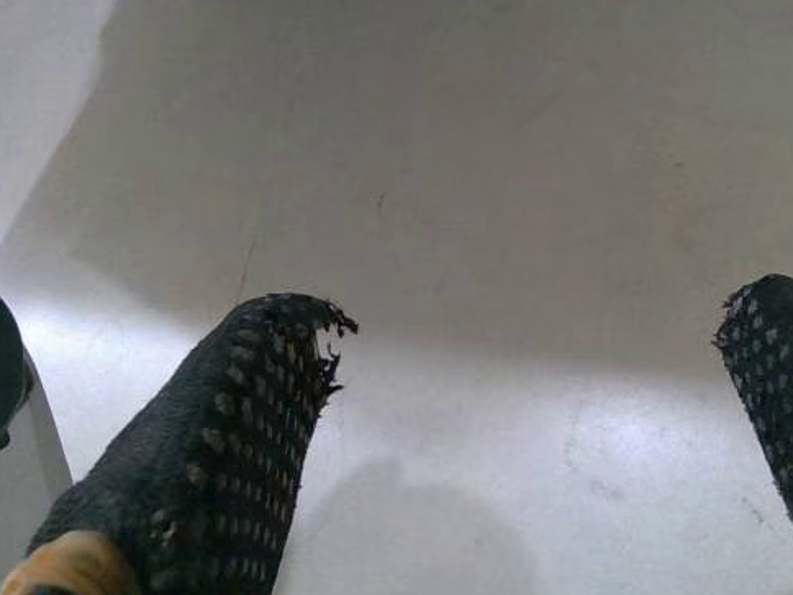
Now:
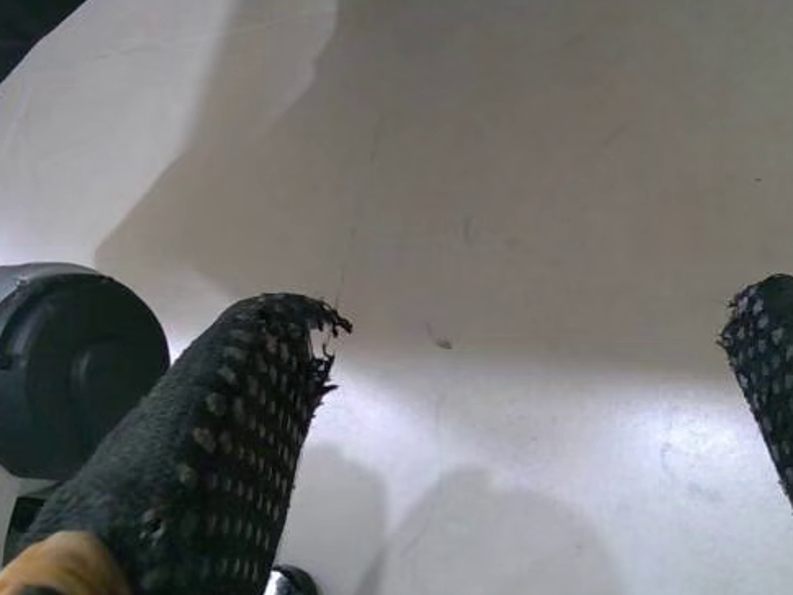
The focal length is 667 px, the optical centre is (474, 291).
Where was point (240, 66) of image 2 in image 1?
[146, 18]
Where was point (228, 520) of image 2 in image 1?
on the gripper
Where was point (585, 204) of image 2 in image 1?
[502, 184]
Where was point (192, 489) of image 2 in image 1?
on the gripper
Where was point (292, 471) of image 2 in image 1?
on the gripper
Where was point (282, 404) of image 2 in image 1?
on the gripper
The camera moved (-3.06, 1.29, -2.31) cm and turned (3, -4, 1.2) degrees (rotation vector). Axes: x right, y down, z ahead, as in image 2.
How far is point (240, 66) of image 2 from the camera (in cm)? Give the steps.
Same point in image 1: (146, 18)
Lens distortion: small
Without the rotation = (146, 18) rotated by (-3, 4, -1.2) degrees = (203, 72)
Parallax in x = 203 − 240 = -37 px
Pixels from centre = 203 − 474 = -271 px
Depth = (focal length × move right − pixels from centre × move ahead) ÷ parallax = (667 × (-3.06) − (-271) × (-2.31)) ÷ (-37) = (-2041.02 − 626.01) ÷ (-37) = -2667.03 ÷ (-37) = 72.1 cm
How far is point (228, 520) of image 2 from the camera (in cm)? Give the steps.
Same point in image 1: it moves with the camera, so can't triangulate
Depth by eye ≈ 6.5 cm
